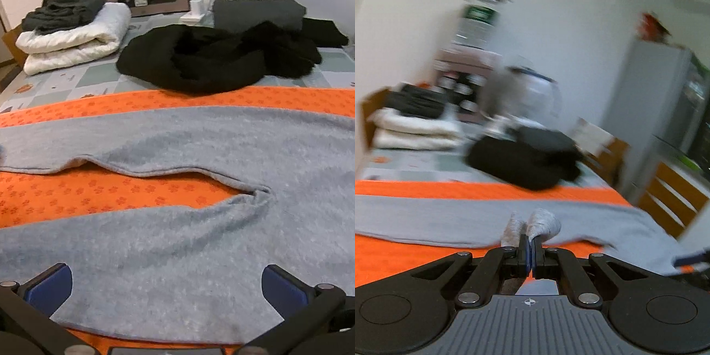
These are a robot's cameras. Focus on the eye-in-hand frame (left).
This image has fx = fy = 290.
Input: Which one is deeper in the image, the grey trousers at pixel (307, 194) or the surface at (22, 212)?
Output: the surface at (22, 212)
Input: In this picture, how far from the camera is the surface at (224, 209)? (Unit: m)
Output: 0.286m
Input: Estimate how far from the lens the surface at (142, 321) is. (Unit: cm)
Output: 22.3cm
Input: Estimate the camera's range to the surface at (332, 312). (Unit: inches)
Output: 2.8in
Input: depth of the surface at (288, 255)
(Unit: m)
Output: 0.249m
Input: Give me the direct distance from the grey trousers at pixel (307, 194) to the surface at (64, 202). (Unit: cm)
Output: 27.8cm
